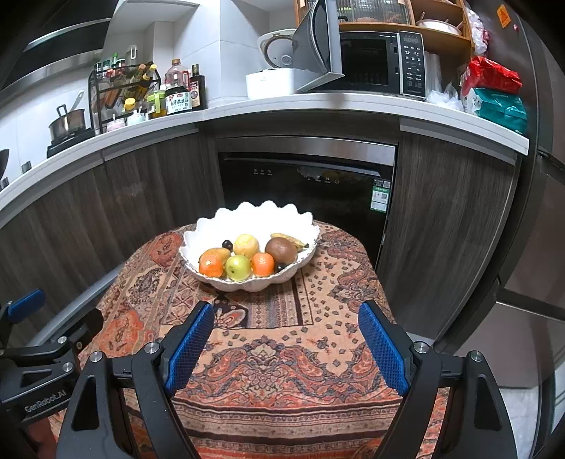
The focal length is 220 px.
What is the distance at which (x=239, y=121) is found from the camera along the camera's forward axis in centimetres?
59.8

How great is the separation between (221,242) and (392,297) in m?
0.55

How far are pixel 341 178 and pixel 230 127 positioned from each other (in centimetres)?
40.1

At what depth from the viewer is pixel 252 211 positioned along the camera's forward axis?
21.25 inches

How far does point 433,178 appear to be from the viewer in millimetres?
406

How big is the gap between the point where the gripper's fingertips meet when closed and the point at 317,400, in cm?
18.1

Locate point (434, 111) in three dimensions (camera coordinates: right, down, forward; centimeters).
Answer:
(30.7, -27.2, 30.8)

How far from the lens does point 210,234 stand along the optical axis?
49.0 cm

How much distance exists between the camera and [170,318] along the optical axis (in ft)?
1.07

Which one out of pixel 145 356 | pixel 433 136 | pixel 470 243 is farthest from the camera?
pixel 470 243

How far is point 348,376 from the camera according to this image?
23.7 centimetres

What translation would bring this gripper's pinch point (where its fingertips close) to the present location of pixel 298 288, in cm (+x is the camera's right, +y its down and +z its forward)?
(2.2, 4.5, 25.7)

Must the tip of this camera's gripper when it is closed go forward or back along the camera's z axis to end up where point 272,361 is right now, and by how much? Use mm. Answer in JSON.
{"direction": "forward", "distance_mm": 139}

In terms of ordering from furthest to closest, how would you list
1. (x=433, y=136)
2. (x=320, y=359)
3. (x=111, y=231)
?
1. (x=111, y=231)
2. (x=433, y=136)
3. (x=320, y=359)

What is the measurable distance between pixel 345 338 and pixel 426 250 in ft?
1.26

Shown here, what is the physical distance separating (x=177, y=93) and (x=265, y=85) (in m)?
0.35

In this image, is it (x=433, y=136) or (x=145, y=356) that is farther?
(x=433, y=136)

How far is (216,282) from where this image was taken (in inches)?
12.79

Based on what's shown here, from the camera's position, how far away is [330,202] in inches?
23.39

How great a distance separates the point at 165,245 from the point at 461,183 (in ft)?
2.52

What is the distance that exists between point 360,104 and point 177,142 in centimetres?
56.6

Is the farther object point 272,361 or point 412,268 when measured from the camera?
point 412,268

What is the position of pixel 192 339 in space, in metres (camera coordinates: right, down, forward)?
(-0.041, 0.042, 0.082)

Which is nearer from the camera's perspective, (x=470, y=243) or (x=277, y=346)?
(x=277, y=346)

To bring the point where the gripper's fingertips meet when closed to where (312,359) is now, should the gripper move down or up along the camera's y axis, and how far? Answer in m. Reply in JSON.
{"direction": "down", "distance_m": 0.123}

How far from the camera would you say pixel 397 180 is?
1.516 ft

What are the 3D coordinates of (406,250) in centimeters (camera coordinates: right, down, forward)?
(33.3, 1.8, 53.6)
